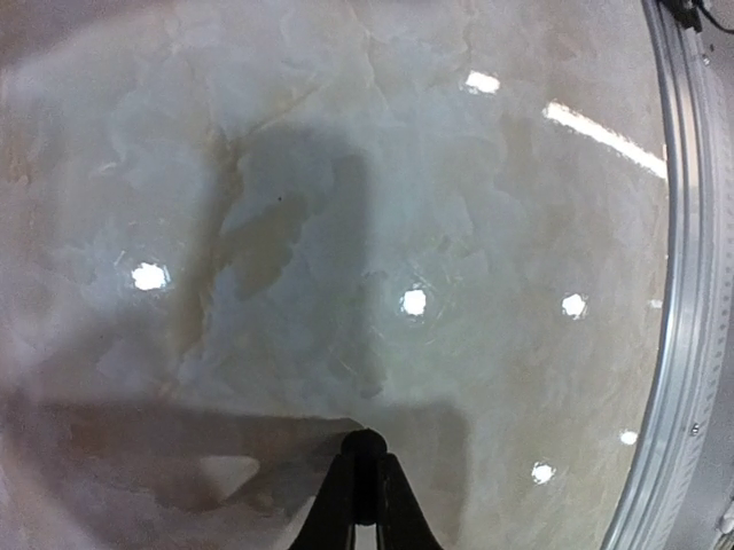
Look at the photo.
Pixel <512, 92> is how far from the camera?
about 12.0 cm

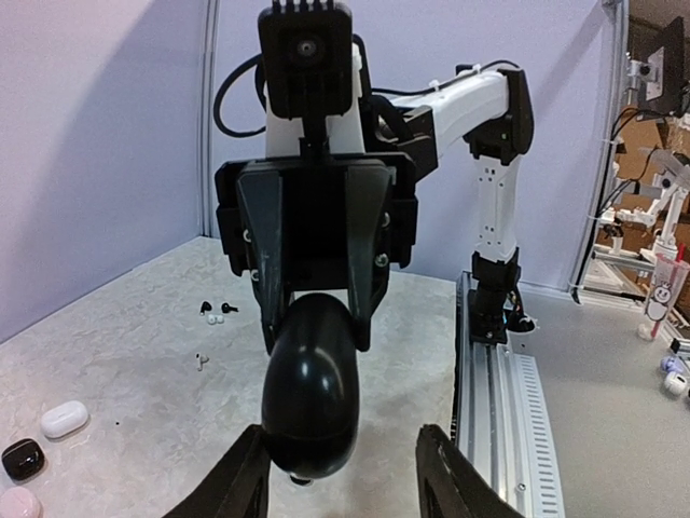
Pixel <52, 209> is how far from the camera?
about 53.8 cm

